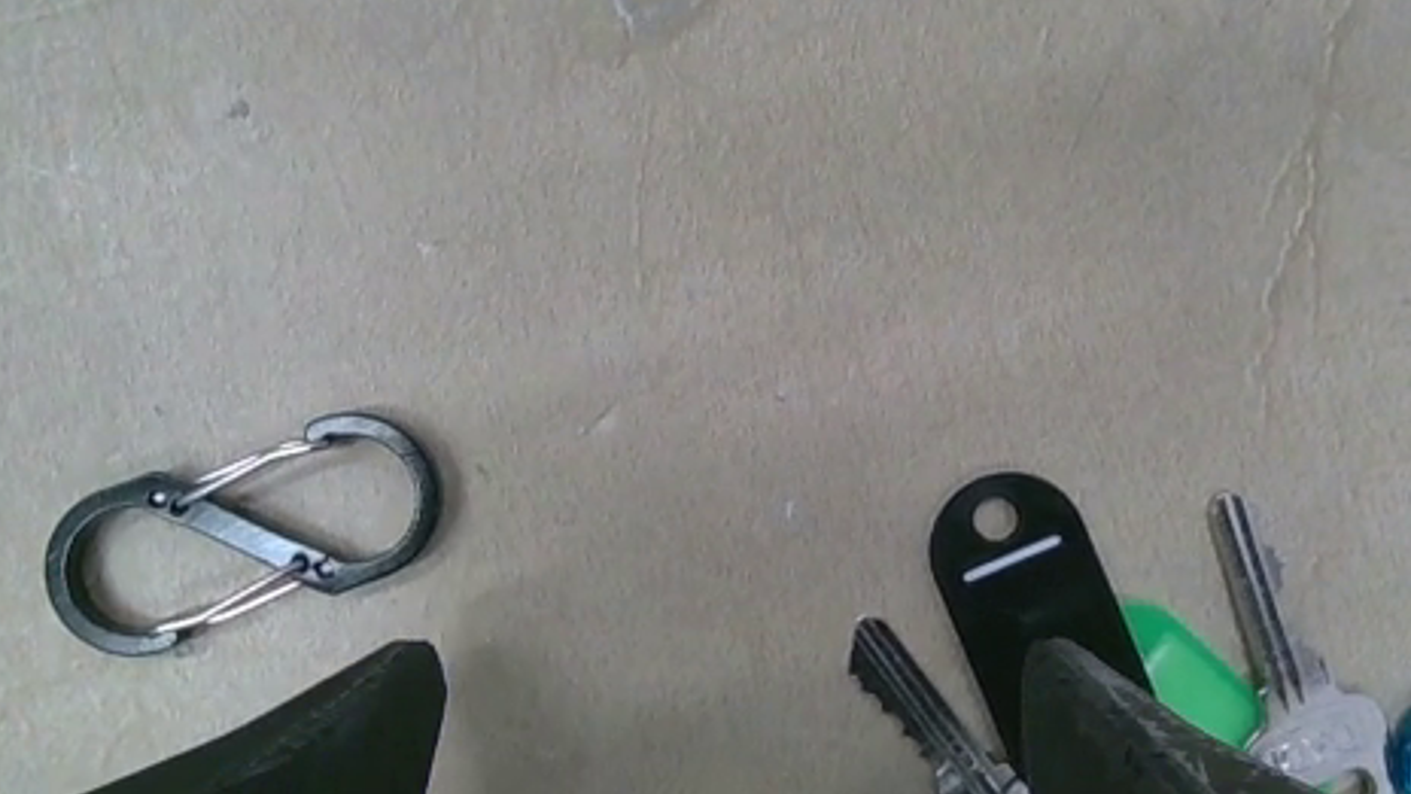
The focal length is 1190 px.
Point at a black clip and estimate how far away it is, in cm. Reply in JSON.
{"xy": [165, 497], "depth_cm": 15.2}
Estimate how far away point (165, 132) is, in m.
0.15
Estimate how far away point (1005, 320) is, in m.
0.17
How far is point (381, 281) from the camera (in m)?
0.16
